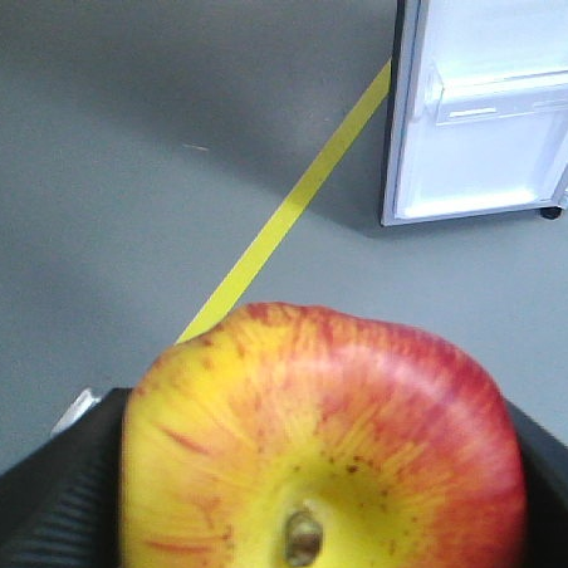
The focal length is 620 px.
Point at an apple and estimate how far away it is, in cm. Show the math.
Location: (322, 455)
Endpoints: (122, 453), (518, 453)
Span in pixels = 518 − 122 = 396 px
Physical span ≈ 6.0 cm
Depth = focal length × physical span / span in pixels = 620 × 6.0 / 396 = 9.4 cm
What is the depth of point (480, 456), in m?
0.09
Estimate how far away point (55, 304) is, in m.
1.33
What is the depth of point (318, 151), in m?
1.54
